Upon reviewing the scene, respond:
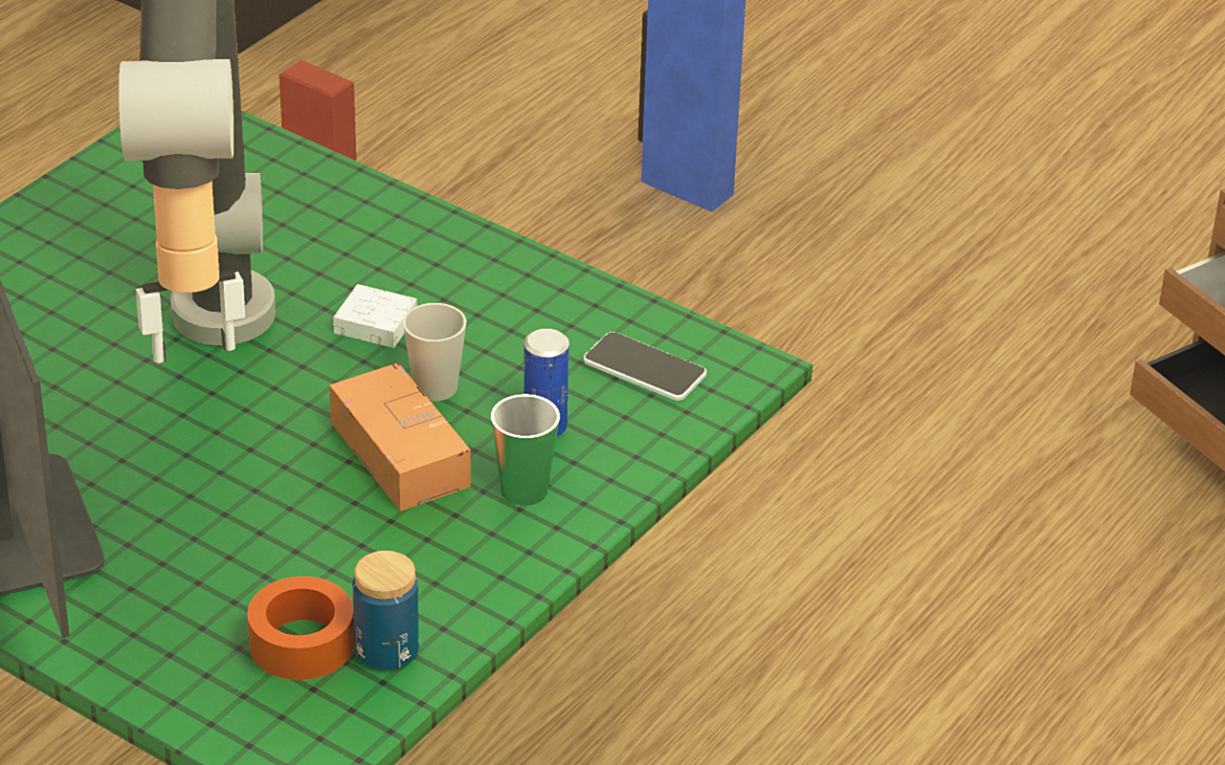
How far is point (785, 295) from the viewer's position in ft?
17.54

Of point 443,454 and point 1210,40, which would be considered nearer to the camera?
point 443,454

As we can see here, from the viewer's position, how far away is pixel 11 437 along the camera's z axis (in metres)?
3.32

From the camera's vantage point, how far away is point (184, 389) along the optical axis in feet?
12.21

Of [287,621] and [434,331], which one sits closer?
[287,621]

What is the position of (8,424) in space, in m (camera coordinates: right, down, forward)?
(-0.659, 0.045, 3.314)

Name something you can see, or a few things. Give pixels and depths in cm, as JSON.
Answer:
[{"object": "box", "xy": [399, 436], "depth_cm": 357.1}]

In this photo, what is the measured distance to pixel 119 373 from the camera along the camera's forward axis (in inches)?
147.41

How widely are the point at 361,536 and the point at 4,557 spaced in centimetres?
40.6

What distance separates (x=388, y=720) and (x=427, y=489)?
0.36 meters

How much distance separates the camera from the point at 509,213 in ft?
18.11

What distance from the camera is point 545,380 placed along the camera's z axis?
360.4cm

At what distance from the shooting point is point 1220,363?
5.06 m

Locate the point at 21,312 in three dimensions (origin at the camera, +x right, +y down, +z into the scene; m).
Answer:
(-0.745, -0.089, 3.836)

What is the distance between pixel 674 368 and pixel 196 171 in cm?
89.6

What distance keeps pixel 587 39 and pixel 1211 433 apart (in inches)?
66.94

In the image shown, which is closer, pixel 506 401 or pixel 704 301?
pixel 506 401

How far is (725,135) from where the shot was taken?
5.46 metres
